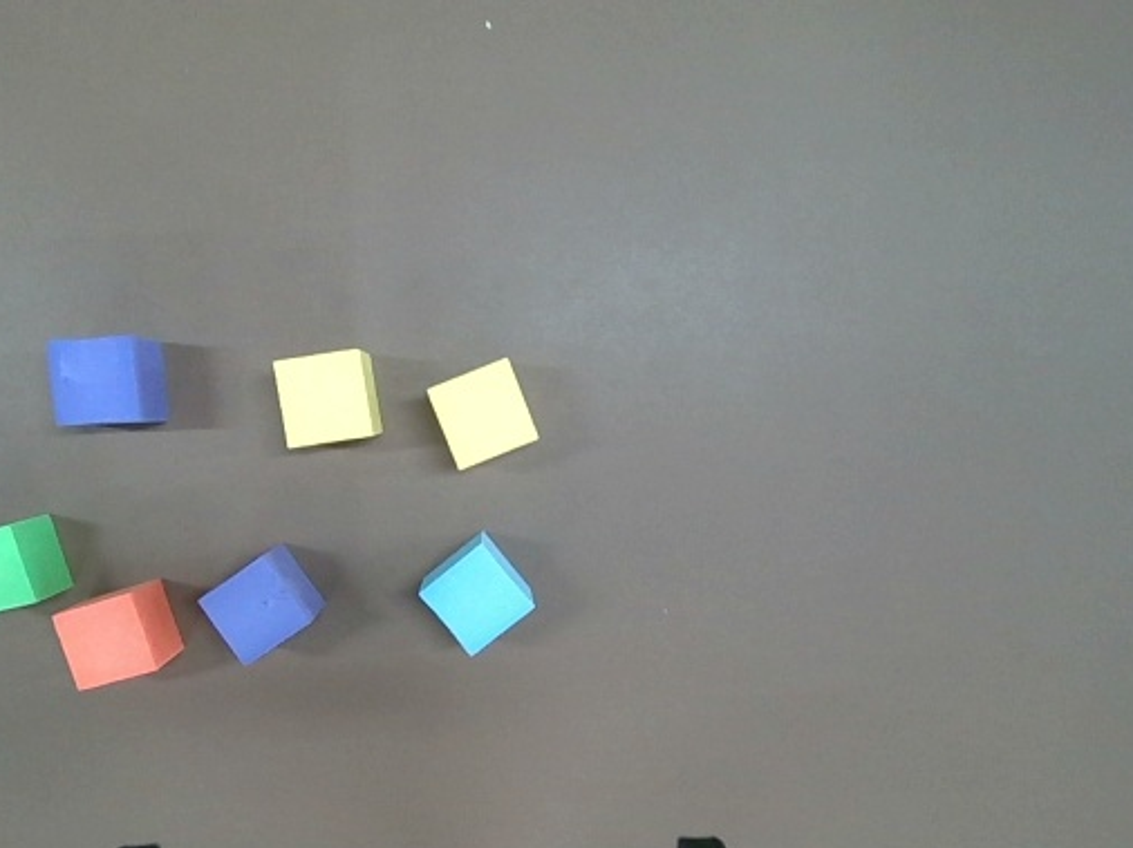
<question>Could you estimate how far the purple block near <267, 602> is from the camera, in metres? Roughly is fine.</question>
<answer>0.62</answer>
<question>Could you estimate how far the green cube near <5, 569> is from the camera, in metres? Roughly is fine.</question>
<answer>0.62</answer>
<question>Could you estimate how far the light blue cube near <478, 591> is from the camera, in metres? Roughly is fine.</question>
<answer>0.62</answer>
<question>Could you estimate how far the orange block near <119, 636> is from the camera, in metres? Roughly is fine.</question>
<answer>0.63</answer>
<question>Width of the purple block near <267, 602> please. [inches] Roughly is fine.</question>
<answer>3</answer>
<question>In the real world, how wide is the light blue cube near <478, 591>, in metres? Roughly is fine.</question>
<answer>0.06</answer>
